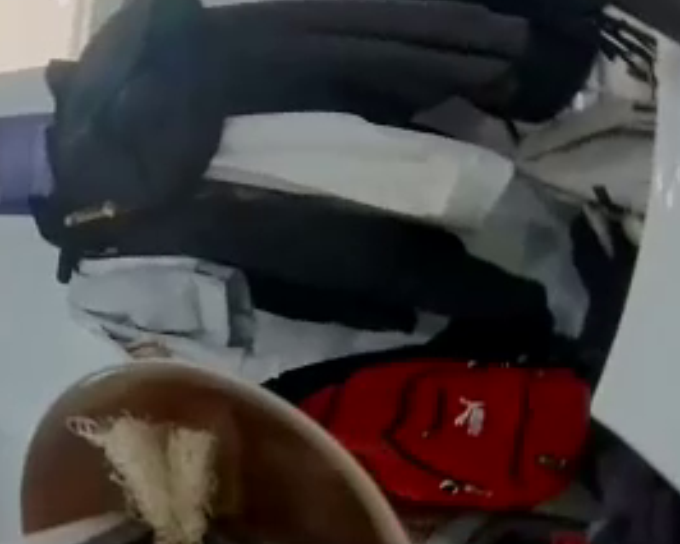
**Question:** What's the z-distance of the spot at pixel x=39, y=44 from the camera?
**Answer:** Approximately 116.9 cm

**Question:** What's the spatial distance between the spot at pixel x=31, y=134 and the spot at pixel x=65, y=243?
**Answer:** Approximately 49.9 cm

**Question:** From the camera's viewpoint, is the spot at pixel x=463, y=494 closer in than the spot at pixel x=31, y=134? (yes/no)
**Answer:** Yes

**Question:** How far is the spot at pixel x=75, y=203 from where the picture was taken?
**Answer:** Approximately 55.1 cm

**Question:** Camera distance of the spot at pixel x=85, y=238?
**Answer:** Approximately 67.9 cm

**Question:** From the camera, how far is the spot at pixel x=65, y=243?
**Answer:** Approximately 67.0 cm

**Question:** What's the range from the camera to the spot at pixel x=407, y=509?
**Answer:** Approximately 69.9 cm

